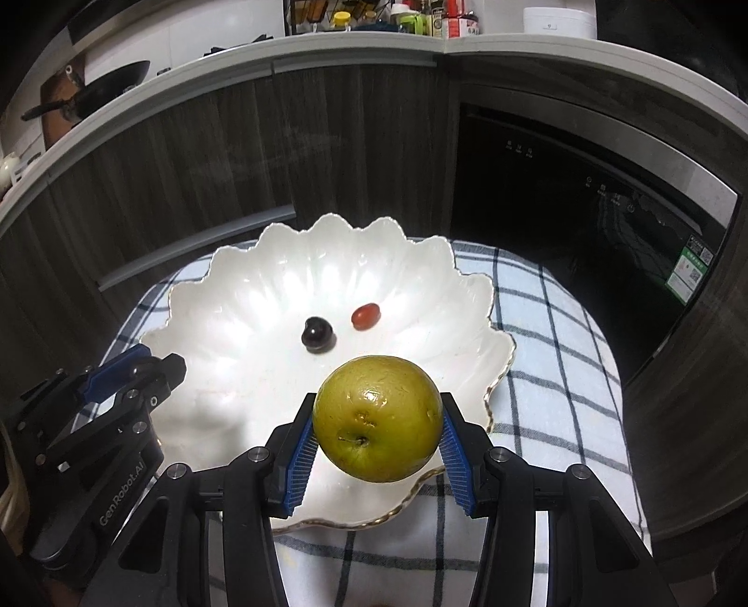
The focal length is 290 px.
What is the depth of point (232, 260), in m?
0.267
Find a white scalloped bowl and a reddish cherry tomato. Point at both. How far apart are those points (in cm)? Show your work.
White scalloped bowl: pixel (234, 325), depth ≈ 26.2 cm
Reddish cherry tomato: pixel (367, 314), depth ≈ 25.9 cm
Offset in the image plane ≈ 13.4 cm
Depth offset = 26.2 - 25.9 = 0.3 cm
Distance = sqrt(offset in the image plane^2 + depth offset^2) = sqrt(13.4^2 + 0.3^2) = 13.4 cm
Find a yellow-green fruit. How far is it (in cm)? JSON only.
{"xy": [377, 422], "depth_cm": 8.3}
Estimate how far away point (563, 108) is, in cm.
28.5
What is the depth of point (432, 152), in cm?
62.2
